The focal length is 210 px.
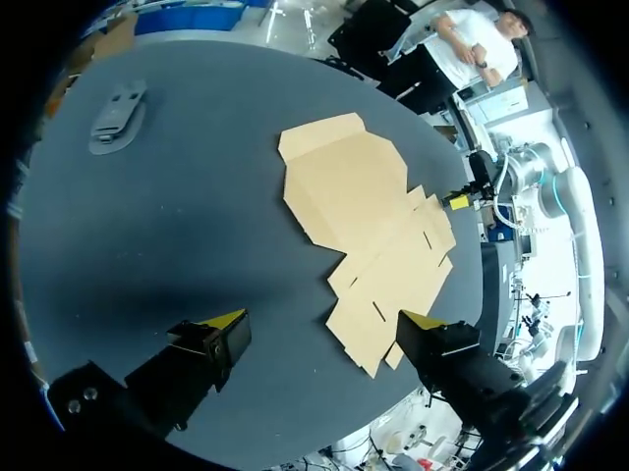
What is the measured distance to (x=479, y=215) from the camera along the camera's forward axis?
2.915 m

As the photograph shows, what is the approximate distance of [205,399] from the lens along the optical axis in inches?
5.89

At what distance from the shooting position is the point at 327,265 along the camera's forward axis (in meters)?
0.256

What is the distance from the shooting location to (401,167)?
375 millimetres

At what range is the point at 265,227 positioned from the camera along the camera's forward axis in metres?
0.221

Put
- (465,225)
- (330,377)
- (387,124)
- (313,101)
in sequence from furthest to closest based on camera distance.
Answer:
(465,225)
(387,124)
(313,101)
(330,377)

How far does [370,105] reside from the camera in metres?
0.363

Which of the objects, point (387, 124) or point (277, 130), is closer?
point (277, 130)

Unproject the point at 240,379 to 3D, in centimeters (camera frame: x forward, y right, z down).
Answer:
(17.8, -9.1, 15.0)

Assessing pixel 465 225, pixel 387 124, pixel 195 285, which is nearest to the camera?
pixel 195 285

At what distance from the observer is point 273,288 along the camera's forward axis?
0.216 meters

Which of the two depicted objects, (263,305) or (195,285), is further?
(263,305)

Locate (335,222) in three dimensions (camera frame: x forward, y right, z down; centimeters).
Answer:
(27.0, 1.6, -2.6)

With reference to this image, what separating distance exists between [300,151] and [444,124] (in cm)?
384.5

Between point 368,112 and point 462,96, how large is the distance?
371.6 centimetres

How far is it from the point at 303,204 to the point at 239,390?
0.768 ft

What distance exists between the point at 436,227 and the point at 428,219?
3.7cm

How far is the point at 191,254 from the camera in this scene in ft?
0.571

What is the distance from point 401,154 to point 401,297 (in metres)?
0.288

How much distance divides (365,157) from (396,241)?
0.151 m

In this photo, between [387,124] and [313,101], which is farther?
[387,124]

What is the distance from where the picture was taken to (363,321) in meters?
0.275

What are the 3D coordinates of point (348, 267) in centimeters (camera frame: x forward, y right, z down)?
(27.1, 3.3, 3.3)
